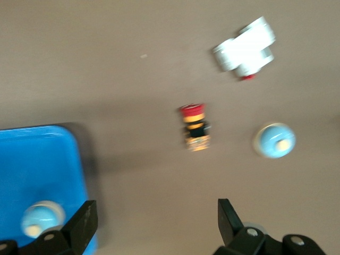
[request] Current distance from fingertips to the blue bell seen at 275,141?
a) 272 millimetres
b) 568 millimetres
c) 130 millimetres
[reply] a)
